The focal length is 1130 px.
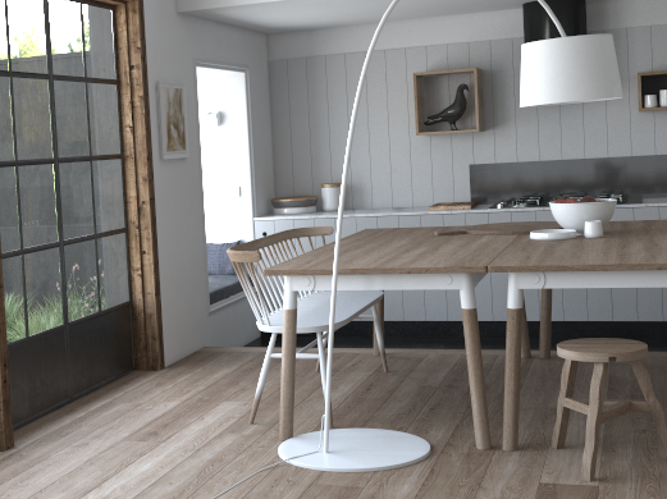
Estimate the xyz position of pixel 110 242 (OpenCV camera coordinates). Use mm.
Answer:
(-1260, -37, 6329)

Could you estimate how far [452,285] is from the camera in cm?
475

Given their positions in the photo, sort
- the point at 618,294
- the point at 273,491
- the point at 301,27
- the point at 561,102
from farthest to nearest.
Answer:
the point at 301,27
the point at 618,294
the point at 561,102
the point at 273,491

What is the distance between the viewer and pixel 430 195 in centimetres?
865

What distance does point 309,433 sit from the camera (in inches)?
198

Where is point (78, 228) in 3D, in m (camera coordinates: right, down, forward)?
(-1.36, -0.11, 5.94)

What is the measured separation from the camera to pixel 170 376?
641cm

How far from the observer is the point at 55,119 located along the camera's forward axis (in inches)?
224

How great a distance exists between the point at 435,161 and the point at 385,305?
1181 mm

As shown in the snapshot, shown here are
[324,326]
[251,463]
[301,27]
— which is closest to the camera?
[251,463]

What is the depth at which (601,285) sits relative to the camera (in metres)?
4.62

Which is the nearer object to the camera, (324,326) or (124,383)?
(324,326)

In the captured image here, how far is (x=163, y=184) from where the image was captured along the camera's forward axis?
22.1 ft

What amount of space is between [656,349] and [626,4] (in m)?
2.44

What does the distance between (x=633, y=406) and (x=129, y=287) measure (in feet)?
10.1

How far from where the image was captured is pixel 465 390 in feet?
19.1

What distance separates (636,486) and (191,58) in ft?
13.6

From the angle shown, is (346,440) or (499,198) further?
(499,198)

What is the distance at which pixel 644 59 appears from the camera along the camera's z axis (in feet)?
26.9

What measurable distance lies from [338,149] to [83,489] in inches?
192

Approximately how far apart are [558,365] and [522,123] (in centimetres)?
256

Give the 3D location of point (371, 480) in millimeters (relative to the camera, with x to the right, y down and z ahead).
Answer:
(139, 868, 4365)

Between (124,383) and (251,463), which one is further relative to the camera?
(124,383)
